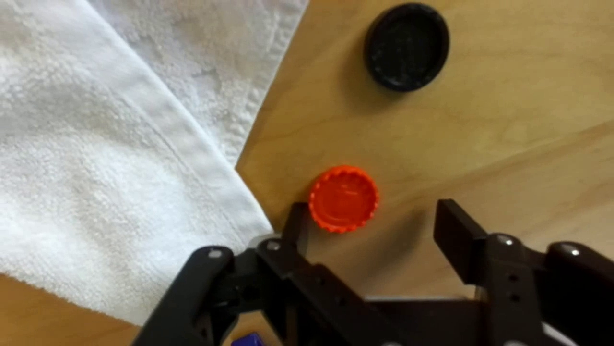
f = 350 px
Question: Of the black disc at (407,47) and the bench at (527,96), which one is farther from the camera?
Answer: The bench.

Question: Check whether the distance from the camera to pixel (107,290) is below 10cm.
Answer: Nope.

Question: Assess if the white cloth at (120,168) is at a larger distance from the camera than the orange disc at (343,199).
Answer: Nope.

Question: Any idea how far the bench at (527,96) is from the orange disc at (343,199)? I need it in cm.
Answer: Roughly 9.0cm.

